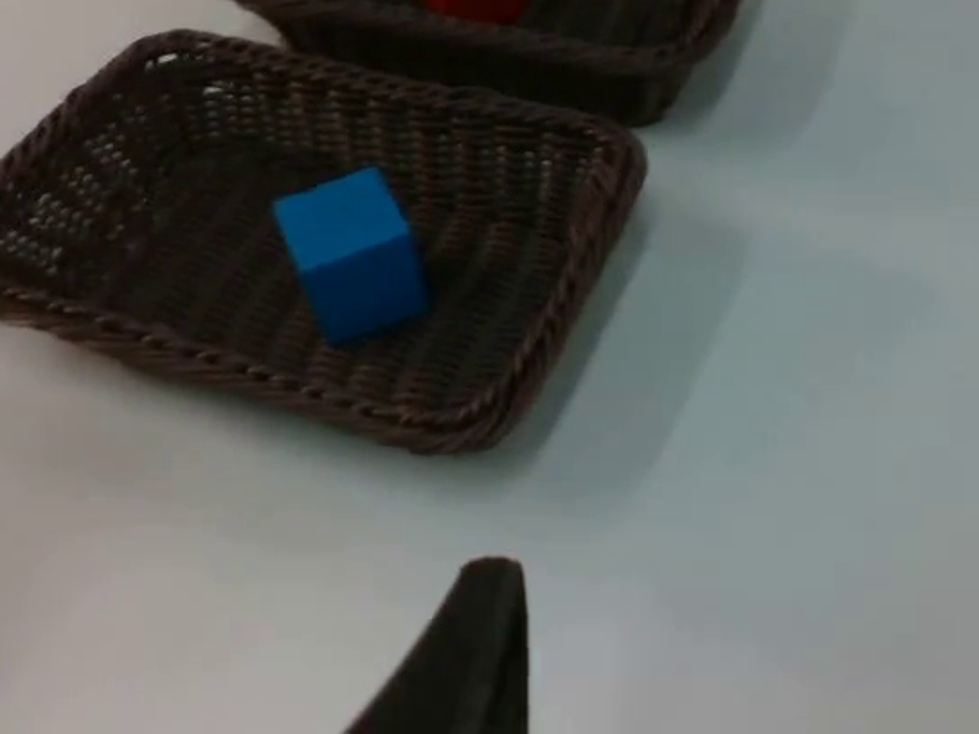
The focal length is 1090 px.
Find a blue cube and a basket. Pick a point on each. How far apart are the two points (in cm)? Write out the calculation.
Blue cube: pixel (346, 231), depth ≈ 47.2 cm
Basket: pixel (141, 249), depth ≈ 54.5 cm
Offset in the image plane ≈ 11.5 cm
Depth offset = 54.5 − 47.2 = 7.3 cm
Straight-line distance = √(offset in the image plane² + depth offset²) = √(11.5² + 7.3²) = 13.6 cm
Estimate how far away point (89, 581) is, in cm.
44.0
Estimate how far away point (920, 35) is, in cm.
63.8
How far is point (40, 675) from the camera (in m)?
0.415
